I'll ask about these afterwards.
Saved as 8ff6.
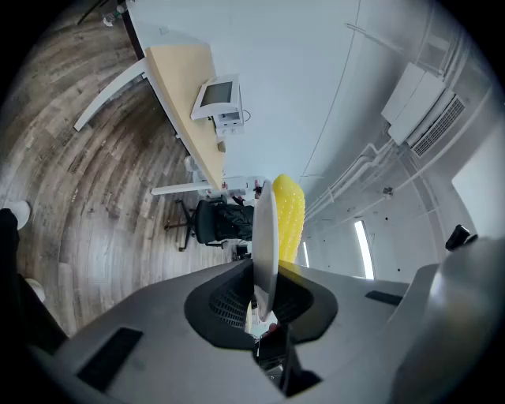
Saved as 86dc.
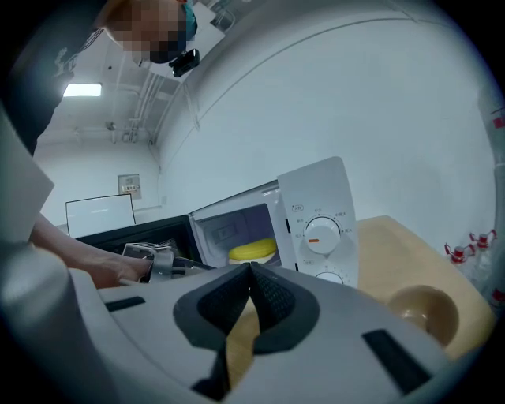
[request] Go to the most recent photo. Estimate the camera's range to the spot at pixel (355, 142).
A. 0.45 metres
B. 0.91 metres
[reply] A
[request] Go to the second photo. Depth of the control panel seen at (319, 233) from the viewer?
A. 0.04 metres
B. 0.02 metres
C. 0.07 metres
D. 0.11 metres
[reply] D
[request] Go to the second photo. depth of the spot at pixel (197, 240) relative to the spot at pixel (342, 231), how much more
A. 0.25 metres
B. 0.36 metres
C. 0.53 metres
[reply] A
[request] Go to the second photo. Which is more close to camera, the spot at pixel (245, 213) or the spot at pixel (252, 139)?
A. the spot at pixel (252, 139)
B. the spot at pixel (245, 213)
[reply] B
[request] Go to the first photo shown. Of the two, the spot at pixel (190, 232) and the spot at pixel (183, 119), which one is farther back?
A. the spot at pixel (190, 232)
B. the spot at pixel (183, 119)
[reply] A
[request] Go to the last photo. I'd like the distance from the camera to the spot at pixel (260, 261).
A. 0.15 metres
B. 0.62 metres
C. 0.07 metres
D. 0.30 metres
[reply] D
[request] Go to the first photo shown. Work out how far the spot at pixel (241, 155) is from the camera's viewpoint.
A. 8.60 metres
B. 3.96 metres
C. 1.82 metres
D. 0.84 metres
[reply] C
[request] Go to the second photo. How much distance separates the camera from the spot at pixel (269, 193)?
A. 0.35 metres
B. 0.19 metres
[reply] B
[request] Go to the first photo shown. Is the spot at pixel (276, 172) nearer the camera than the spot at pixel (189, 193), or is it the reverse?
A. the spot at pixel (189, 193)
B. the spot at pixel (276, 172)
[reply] A
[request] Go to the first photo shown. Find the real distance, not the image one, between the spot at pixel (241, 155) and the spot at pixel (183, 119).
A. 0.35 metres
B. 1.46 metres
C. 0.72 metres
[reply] B
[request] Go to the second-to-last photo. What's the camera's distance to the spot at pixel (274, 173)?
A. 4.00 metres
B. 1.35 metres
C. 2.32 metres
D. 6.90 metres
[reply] C
